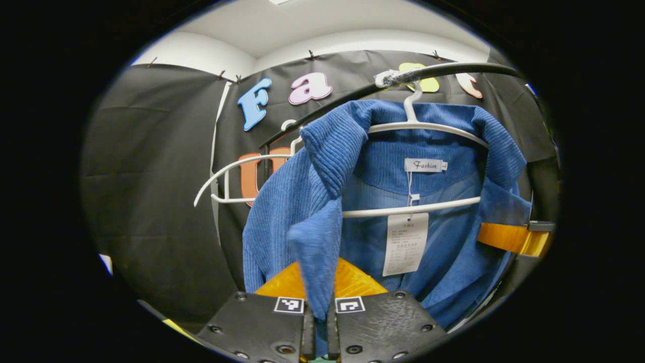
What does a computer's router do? It directs data between networks.
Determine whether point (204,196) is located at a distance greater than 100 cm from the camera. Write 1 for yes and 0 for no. 0
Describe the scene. A blue corduroy garment hangs on a white hanger in front of a dark backdrop, with colourful letters fixed behind it. A black gripper with orange fingertips reaches in from the bottom and holds part of the fabric. The view is rounded, with black around the edges.
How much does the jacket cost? The photo can't tell me that.
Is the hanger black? No, it's white.
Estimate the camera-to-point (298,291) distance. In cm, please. 7.5 cm
